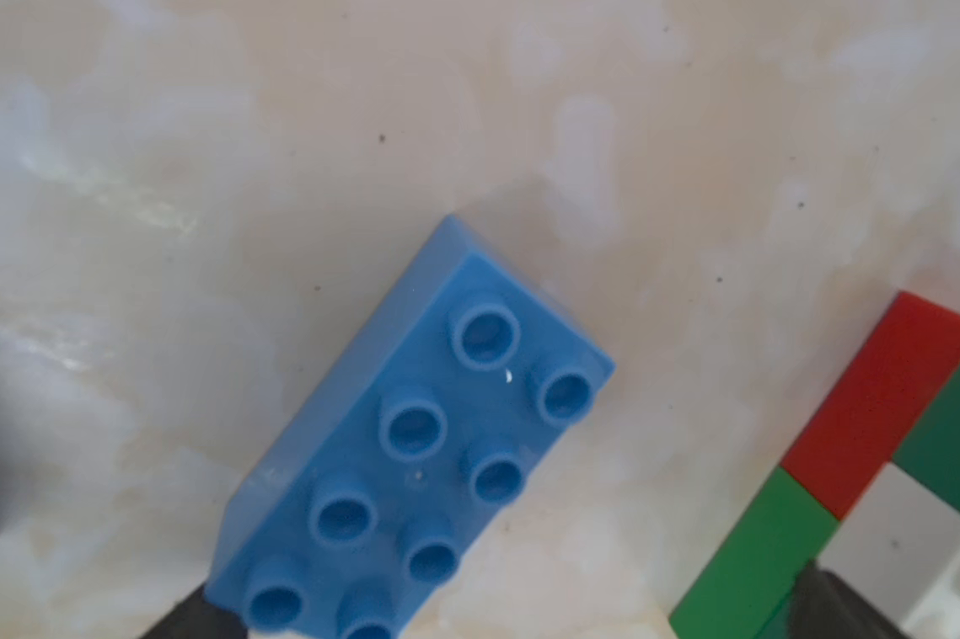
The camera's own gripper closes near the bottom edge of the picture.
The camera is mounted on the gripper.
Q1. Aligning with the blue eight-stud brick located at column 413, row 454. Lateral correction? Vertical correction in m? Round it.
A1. 0.02 meters to the left, 0.03 meters up.

